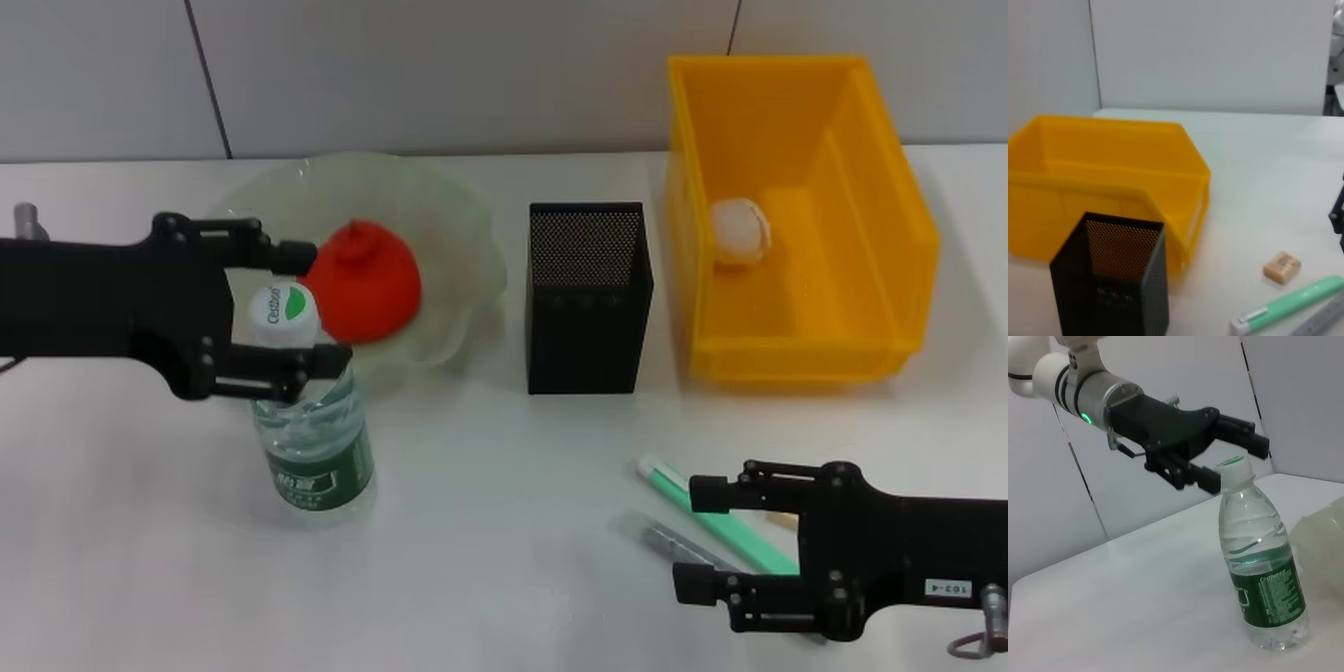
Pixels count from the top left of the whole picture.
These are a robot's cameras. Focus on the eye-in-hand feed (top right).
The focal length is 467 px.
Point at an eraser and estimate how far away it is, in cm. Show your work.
Location: (1282, 267)
Edges: (1270, 279), (1293, 256)
Size in the image = √((1293 - 1270)² + (279 - 256)²) = 33 px
Real size ≈ 3.4 cm
Distance from the camera = focal length · real size / size in the image = 467 · 3.4 / 33 = 48.1 cm
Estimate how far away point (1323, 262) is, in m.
0.476
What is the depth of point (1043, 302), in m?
0.462
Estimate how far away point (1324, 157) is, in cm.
65.9
